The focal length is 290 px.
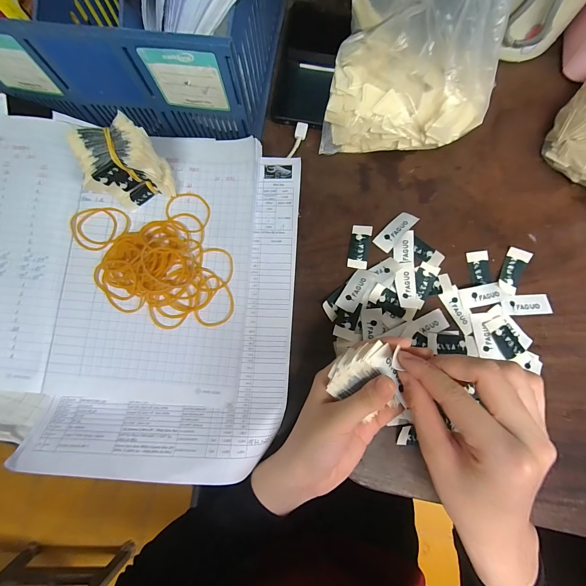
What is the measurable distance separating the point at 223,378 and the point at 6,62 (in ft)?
1.056

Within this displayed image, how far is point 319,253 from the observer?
12.03 inches

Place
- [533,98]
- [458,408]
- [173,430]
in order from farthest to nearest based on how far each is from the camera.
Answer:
[533,98], [173,430], [458,408]

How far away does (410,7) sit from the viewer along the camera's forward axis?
274 mm

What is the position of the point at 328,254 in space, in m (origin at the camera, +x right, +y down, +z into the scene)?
(0.037, -0.040, 0.304)

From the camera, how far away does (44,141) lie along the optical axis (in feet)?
0.899

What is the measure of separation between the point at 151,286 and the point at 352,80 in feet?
0.941

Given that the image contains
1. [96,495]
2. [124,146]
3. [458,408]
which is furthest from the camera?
[96,495]

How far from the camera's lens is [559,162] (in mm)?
305

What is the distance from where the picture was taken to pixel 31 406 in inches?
10.05

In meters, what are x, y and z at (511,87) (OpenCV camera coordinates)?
(0.248, -0.233, 0.331)

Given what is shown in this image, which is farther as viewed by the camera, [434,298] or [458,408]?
[434,298]

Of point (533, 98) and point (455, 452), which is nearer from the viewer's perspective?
point (455, 452)

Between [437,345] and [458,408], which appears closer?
[458,408]

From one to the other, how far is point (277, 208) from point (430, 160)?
18.0 centimetres

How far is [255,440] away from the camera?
24.9 cm

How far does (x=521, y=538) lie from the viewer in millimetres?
189

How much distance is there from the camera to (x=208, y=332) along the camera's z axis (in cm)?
27.1

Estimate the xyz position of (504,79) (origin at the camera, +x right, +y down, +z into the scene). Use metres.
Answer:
(0.241, -0.243, 0.334)

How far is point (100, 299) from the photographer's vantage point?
27.0cm

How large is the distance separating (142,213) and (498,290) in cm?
35.6

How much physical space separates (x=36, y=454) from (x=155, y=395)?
9.2 centimetres

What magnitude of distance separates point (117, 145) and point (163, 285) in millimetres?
116
